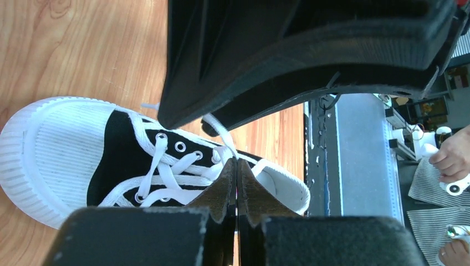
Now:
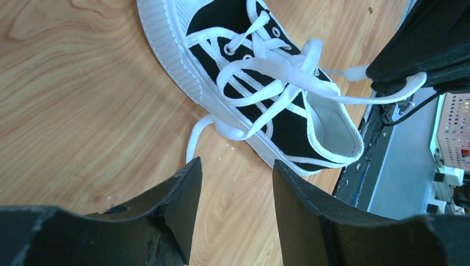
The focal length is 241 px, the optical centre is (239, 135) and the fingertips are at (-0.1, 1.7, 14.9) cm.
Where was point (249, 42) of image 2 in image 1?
[158, 177]
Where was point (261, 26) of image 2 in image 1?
[163, 154]
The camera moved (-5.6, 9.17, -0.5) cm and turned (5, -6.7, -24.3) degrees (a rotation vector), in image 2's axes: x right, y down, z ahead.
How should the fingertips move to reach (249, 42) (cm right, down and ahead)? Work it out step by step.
In image 1: (158, 177)
Lens distortion: small
With the camera's turn undone = (158, 177) rotated by (-5, 6.7, 24.3) degrees = (173, 166)
Shift in y = 166 − 42 = 124 px
Pixels from centre = 166 − 135 = 31 px
Depth = (focal length × move down − pixels from centre × move ahead) / shift = (241 × 9.17 − 31 × (-0.5)) / 124 = (2209.97 − (-15.5)) / 124 = 2225.47 / 124 = 17.9 cm
Right of the camera = (x − centre x) × depth / focal length = (249 − 239) × 17.9 / 241 = 0.7 cm
Down from the camera = (y − centre y) × depth / focal length = (42 − 135) × 17.9 / 241 = -6.9 cm
From the fingertips = (right, down, depth) − fingertips = (0.7, -6.9, 17.9) − (-0.1, 1.7, 14.9) = (0.8, -8.6, 3.0) cm
Would closing now pinch that exact spot? no
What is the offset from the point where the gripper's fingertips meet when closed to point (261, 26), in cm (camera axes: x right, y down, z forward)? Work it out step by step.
In image 1: (163, 154)
Lens distortion: small
With the camera's turn undone = (163, 154) rotated by (-5, 6.7, 24.3) degrees = (187, 147)
Shift in y = 147 − 26 = 121 px
Pixels from centre = 147 − 135 = 12 px
Depth = (focal length × move down − pixels from centre × move ahead) / shift = (241 × 9.17 − 12 × (-0.5)) / 121 = (2209.97 − (-6)) / 121 = 2215.97 / 121 = 18.3 cm
Right of the camera = (x − centre x) × depth / focal length = (261 − 239) × 18.3 / 241 = 1.7 cm
Down from the camera = (y − centre y) × depth / focal length = (26 − 135) × 18.3 / 241 = -8.3 cm
From the fingertips = (right, down, depth) − fingertips = (1.7, -8.3, 18.3) − (-0.1, 1.7, 14.9) = (1.8, -10.0, 3.4) cm
Would closing now pinch that exact spot? no
